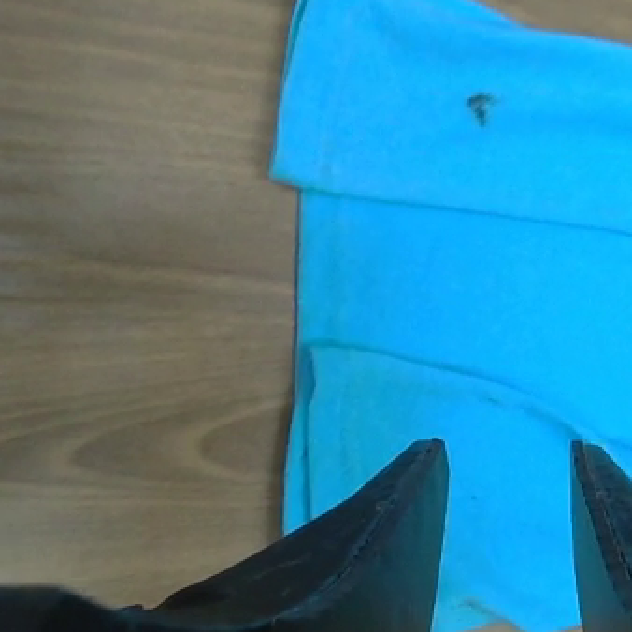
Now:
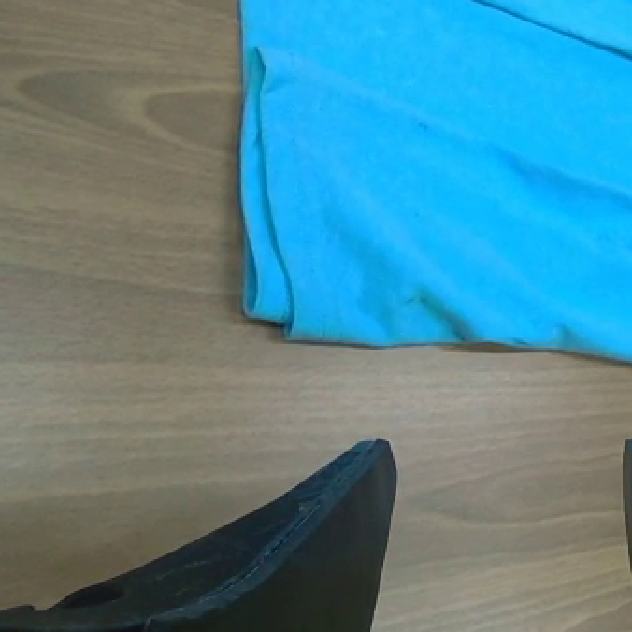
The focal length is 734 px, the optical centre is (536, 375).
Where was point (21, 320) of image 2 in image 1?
out of view
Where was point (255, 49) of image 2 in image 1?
[316, 355]
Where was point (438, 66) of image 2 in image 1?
[522, 315]
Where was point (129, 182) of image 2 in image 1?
[183, 532]
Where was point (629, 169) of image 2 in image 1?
out of view
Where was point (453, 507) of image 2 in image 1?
out of view
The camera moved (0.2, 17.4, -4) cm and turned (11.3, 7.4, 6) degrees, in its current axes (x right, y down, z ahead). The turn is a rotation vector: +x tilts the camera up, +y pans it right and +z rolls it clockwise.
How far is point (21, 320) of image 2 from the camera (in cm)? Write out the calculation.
In image 1: out of view, so can't triangulate
Depth: about 22.3 cm
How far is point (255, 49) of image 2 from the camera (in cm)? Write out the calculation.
In image 1: (316, 355)
Lens distortion: small
Corrected for the turn = (316, 355) rotated by (-11.3, -7.4, -6) degrees = (210, 534)
Parallax in y = 534 - 49 = 485 px
Pixels from centre = 534 - 375 = 159 px
Depth = (focal length * move down - pixels from centre * move ahead) / parallax = (734 * 17.4 - 159 * (-4)) / 485 = (12771.6 - (-636)) / 485 = 13407.6 / 485 = 27.6 cm
